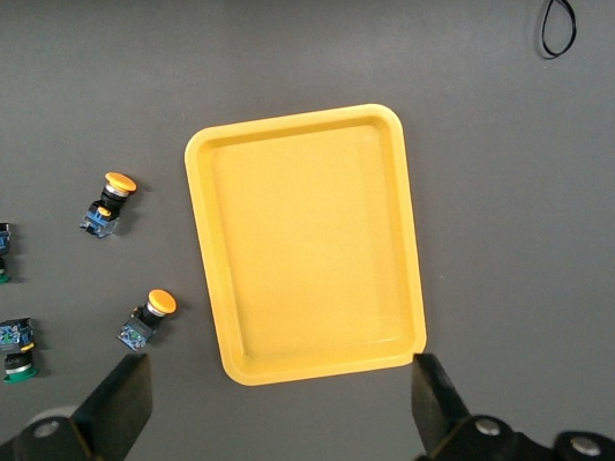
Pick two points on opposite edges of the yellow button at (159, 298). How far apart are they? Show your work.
Physical size ~ 3.8 cm
Endpoints: (150, 291), (173, 310)
Size in pixels = sqrt((173 - 150)**2 + (310 - 291)**2) = 30 px
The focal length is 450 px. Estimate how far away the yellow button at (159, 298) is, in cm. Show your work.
Distance = focal length * physical size / size in pixels = 450 * 3.8 / 30 = 57.0 cm
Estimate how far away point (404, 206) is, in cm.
55.0
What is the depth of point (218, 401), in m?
0.62
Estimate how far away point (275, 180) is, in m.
0.57
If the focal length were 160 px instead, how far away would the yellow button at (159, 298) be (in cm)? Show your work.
Distance = focal length * physical size / size in pixels = 160 * 3.8 / 30 = 20.3 cm
